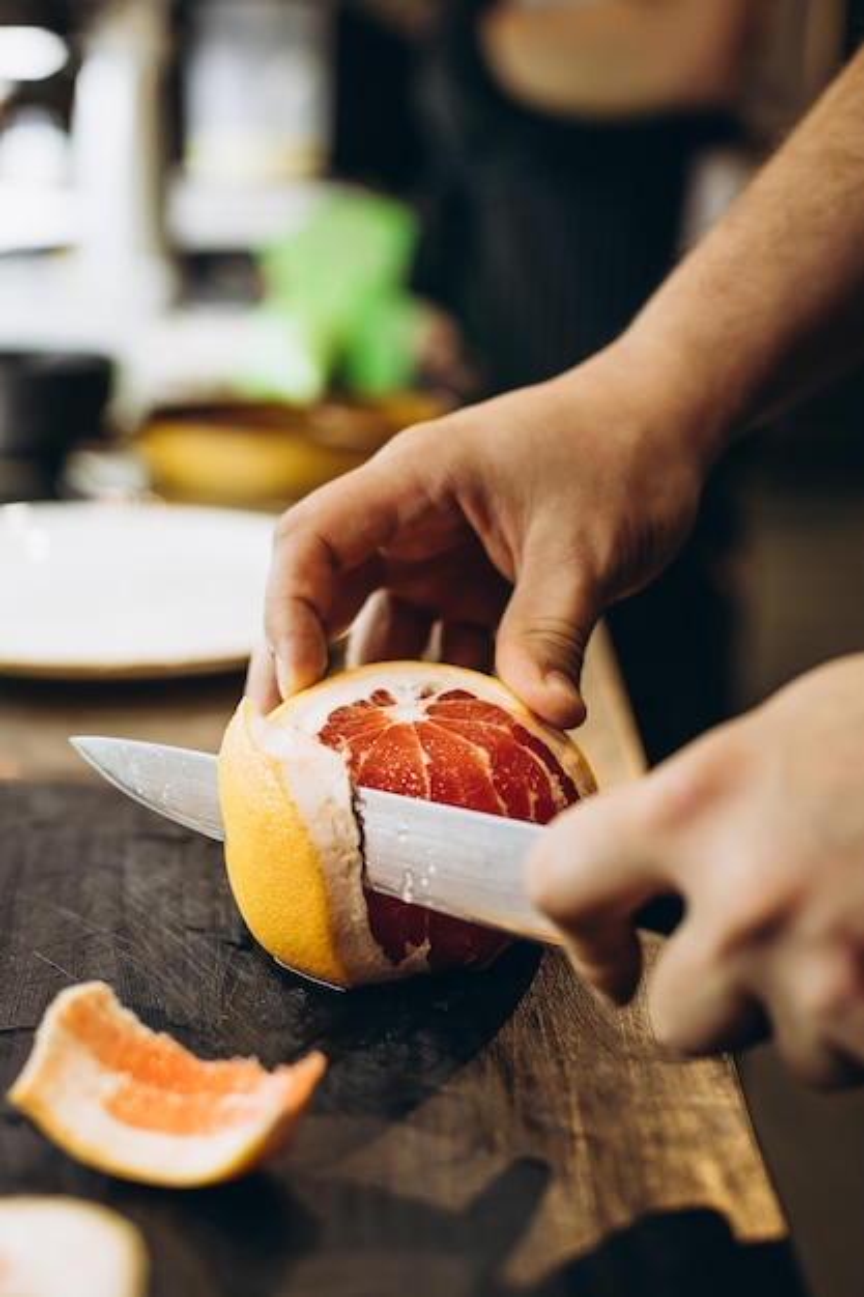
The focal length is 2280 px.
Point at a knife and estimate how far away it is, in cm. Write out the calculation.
Pixel: (390, 836)
Edges: (75, 748), (560, 939)
Size in the image = √((560 - 75)² + (939 - 748)²) = 521 px
Real size ≈ 16.5 cm
Distance = focal length × real size / size in the image = 2280 × 16.5 / 521 = 72.2 cm
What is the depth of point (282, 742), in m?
0.744
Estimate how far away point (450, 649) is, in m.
0.957
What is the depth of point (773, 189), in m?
0.944
